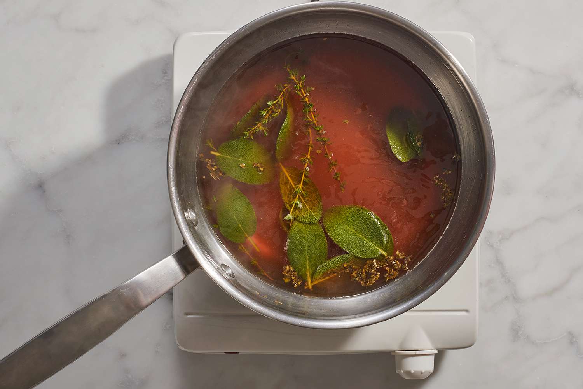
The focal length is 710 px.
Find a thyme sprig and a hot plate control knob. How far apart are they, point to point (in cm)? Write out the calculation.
Thyme sprig: at (313, 124), depth ~ 47.6 cm
Hot plate control knob: at (414, 363), depth ~ 49.9 cm
Offset across the image ~ 18.1 cm
Depth offset = 49.9 - 47.6 = 2.3 cm
Total distance = sqrt(offset across the image**2 + depth offset**2) = sqrt(18.1**2 + 2.3**2) = 18.2 cm
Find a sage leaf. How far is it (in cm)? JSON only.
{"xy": [356, 230], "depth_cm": 47.2}
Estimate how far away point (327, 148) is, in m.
0.478
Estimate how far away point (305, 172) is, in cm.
47.4
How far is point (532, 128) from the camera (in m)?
0.564
